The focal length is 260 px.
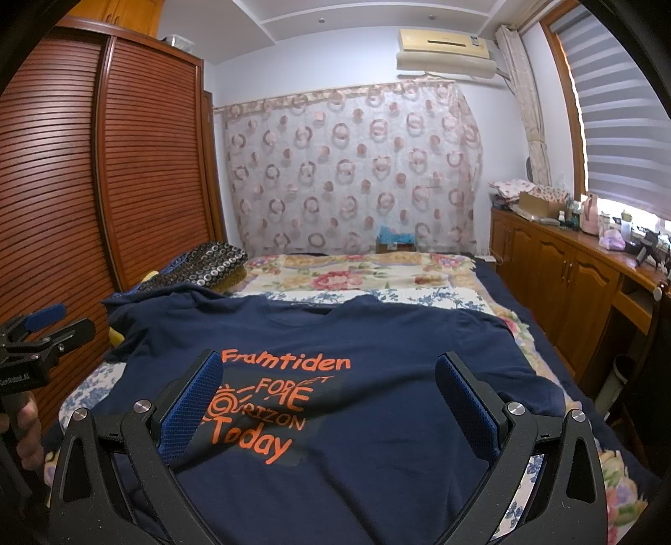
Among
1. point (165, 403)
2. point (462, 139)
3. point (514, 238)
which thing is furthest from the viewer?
point (462, 139)

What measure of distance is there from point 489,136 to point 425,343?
2.225 meters

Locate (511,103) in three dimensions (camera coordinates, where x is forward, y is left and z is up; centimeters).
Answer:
(145.2, -162.7, 154.0)

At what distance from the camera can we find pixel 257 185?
2.180m

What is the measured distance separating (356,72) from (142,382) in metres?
2.394

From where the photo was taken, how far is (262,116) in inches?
76.18

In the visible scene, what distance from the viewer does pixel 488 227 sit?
193.4 cm

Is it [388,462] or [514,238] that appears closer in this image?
[388,462]

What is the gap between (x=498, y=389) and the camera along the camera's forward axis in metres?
0.224

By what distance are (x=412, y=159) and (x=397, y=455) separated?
2.132 metres

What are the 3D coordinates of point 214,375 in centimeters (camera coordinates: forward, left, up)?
(10.0, 5.0, -4.3)

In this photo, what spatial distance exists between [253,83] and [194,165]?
1352 mm

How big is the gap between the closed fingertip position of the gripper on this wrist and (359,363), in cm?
19.3

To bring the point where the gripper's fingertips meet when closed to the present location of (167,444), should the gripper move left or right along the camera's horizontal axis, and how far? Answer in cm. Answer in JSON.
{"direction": "left", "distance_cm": 5.0}

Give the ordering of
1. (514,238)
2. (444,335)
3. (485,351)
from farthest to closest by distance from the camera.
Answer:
1. (514,238)
2. (444,335)
3. (485,351)

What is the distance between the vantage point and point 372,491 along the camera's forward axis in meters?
0.152

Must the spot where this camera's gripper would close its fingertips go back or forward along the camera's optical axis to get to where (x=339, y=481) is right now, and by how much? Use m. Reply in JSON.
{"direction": "forward", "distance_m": 0.035}

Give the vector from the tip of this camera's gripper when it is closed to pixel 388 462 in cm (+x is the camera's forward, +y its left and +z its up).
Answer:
(4.7, -5.1, -12.3)

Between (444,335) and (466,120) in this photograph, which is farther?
(466,120)

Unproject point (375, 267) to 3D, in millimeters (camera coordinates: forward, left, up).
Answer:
(1391, -259, 55)

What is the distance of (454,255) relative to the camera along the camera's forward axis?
145.8 cm

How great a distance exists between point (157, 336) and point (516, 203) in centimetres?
212.5

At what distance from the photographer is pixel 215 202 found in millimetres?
1429

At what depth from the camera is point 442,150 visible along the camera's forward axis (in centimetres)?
178.3

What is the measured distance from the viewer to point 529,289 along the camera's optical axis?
1.321 meters

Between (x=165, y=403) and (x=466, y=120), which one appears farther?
(x=466, y=120)

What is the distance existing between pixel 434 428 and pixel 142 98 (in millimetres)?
1438
